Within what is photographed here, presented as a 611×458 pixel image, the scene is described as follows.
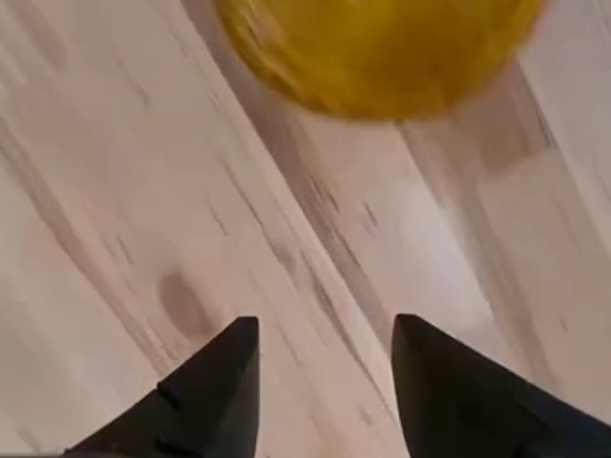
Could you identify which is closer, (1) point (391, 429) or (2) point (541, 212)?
(2) point (541, 212)

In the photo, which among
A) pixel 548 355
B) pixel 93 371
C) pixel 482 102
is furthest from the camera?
pixel 93 371

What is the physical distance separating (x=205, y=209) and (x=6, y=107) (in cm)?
8.9

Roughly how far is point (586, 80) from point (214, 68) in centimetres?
12.4

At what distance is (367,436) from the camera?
23.7 centimetres

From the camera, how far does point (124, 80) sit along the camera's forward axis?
205 millimetres

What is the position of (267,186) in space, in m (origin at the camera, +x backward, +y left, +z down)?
(-0.210, 0.014, -0.016)

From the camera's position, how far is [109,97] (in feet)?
0.683

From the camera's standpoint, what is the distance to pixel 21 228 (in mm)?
230

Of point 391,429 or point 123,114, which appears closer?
point 123,114

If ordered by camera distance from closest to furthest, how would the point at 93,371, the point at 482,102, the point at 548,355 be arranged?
the point at 482,102 < the point at 548,355 < the point at 93,371

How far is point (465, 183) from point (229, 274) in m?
0.096

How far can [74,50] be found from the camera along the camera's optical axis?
205mm

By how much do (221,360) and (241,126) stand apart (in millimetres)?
136

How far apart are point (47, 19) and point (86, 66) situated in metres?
0.022

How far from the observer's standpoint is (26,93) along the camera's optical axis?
21.2cm

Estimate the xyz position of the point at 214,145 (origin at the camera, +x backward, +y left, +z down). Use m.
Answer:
(-0.208, 0.034, -0.031)

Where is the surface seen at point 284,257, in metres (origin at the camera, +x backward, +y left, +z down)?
(-0.218, 0.008, 0.011)

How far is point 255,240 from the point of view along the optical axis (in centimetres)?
21.7

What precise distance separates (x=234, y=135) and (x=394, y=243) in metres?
0.072

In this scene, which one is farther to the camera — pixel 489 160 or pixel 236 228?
pixel 236 228

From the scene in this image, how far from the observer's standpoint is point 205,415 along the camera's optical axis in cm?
6.5

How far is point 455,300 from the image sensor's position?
0.214m
